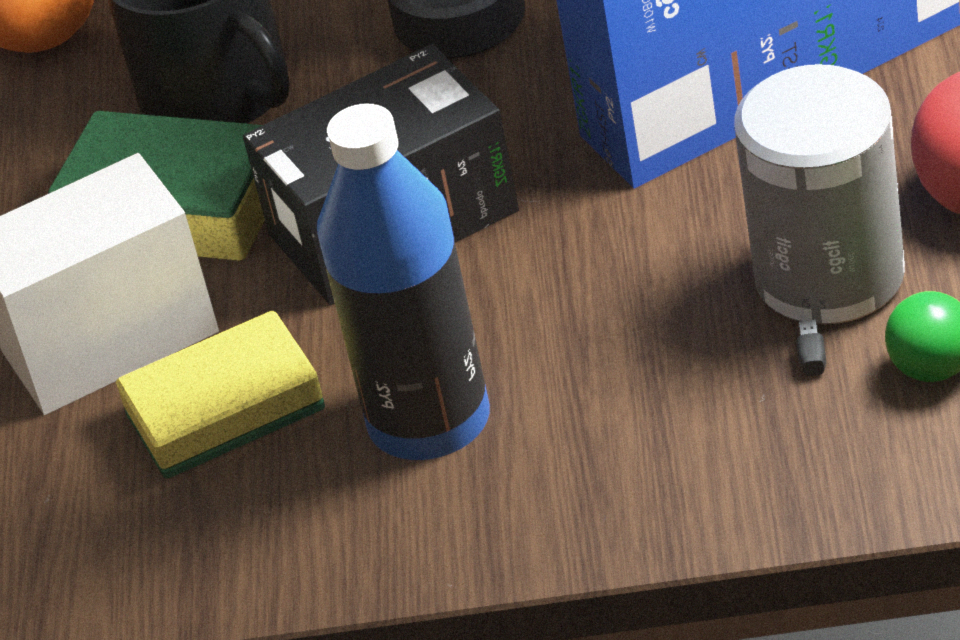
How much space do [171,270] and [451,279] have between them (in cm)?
17.7

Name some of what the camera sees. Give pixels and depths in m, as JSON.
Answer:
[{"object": "ball", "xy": [925, 336], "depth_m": 1.534}, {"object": "can", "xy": [820, 193], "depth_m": 1.538}]

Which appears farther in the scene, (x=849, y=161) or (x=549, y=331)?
(x=549, y=331)

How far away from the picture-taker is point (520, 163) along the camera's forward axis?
1726mm

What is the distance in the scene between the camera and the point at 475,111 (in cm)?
165.2

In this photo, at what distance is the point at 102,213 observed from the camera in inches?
63.76

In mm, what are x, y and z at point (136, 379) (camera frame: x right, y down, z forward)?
(-169, 29, 1613)

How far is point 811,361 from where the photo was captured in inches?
61.79

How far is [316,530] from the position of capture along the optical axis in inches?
61.20

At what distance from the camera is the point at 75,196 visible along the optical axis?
1.632m

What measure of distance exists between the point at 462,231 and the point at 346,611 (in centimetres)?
25.4

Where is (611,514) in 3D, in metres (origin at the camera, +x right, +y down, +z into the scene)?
(0.061, 0.091, 1.532)

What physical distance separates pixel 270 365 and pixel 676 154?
0.249m

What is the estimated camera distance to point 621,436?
1568 millimetres

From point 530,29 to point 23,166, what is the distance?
288 mm

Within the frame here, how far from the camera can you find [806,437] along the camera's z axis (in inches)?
60.99

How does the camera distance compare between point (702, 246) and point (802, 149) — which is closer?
point (802, 149)

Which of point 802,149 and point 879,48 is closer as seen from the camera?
point 802,149
